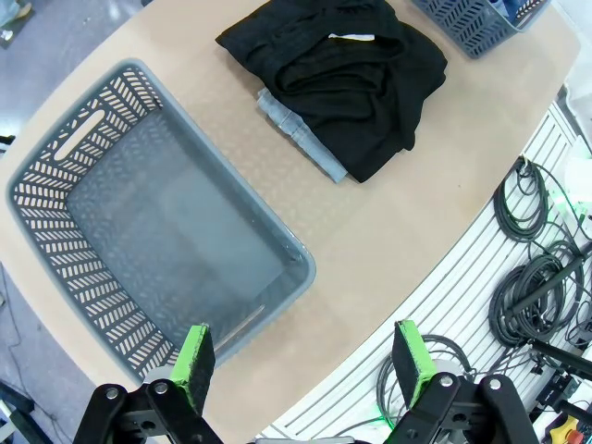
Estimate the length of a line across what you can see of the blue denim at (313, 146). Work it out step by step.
Actual size ≈ 15.5 cm
Edges: (259, 92), (343, 176)
Size in pixels = √((343 - 259)² + (176 - 92)²) = 119 px
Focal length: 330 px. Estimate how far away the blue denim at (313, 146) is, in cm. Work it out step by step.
Depth = focal length × actual size / size in pixels = 330 × 15.5 / 119 = 43.0 cm
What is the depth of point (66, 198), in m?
0.397
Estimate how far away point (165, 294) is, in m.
0.410
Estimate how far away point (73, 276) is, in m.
0.315
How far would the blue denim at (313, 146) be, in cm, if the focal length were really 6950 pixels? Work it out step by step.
Depth = focal length × actual size / size in pixels = 6950 × 15.5 / 119 = 905.3 cm
